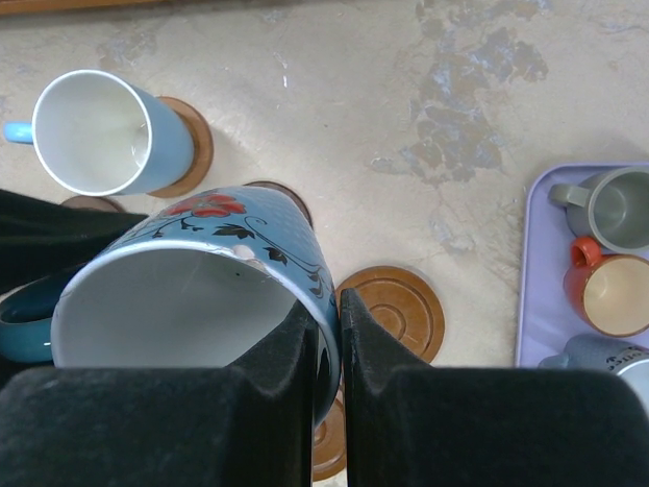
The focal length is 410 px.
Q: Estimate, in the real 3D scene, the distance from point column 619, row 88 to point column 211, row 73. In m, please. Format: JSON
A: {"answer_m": 0.358}
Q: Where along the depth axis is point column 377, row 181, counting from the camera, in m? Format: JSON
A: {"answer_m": 0.370}
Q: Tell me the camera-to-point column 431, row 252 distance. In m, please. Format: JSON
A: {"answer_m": 0.373}
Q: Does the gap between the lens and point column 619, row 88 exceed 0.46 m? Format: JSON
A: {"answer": false}
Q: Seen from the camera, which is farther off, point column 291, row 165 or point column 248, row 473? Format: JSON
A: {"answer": "point column 291, row 165"}
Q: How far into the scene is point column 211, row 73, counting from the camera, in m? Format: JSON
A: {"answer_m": 0.372}
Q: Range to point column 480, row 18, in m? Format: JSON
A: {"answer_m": 0.350}
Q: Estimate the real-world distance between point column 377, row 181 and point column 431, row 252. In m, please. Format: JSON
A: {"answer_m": 0.081}
